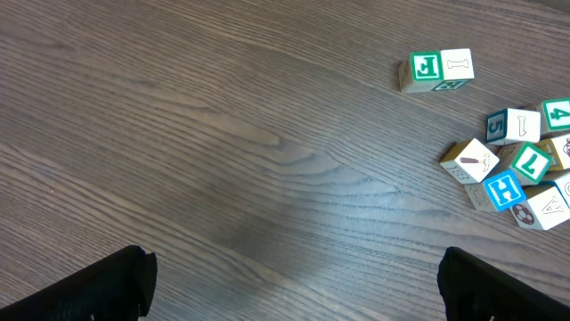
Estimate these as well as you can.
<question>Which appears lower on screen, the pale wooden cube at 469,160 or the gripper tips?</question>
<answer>the gripper tips</answer>
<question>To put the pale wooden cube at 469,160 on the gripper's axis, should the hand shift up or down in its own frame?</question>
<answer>down</answer>
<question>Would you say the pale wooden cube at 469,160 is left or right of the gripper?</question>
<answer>right</answer>
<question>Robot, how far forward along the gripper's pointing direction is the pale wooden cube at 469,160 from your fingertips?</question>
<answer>~0.17 m</answer>
